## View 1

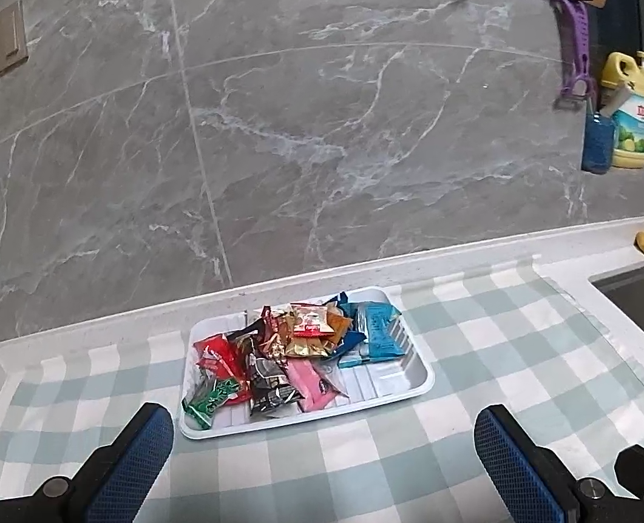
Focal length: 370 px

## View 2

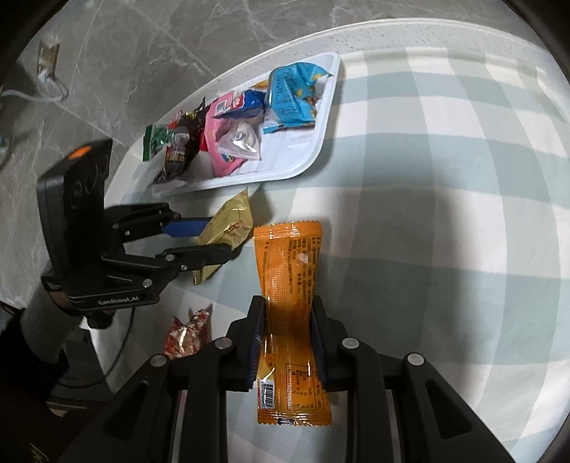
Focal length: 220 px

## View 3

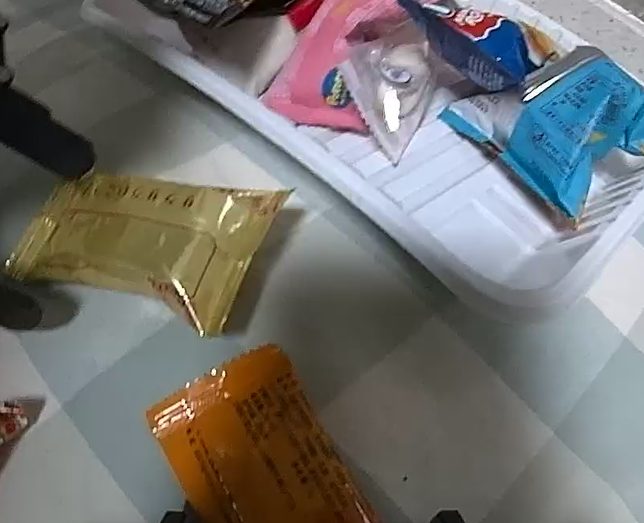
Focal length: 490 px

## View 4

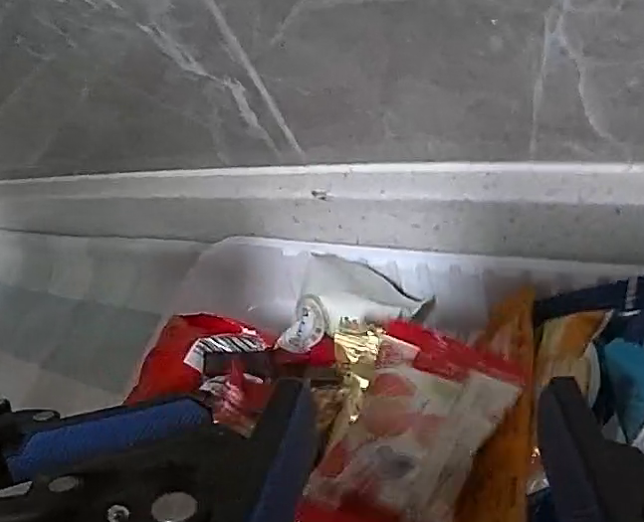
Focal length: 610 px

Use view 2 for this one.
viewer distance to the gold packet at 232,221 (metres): 0.166
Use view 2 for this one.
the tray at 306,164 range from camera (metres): 0.142
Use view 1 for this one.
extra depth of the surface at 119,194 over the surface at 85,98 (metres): 0.066
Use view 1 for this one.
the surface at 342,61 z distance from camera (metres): 0.404
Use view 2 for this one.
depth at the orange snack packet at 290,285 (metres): 0.115
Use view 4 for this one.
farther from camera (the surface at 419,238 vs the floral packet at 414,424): surface at 419,238
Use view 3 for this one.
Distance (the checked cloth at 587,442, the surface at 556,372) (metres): 0.025
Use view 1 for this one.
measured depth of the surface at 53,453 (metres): 0.335
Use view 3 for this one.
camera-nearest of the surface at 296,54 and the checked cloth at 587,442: checked cloth at 587,442
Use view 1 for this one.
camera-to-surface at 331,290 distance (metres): 0.529
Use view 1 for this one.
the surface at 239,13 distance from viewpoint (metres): 0.352
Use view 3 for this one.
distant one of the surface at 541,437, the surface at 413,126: surface at 413,126
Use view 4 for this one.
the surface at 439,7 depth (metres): 0.175
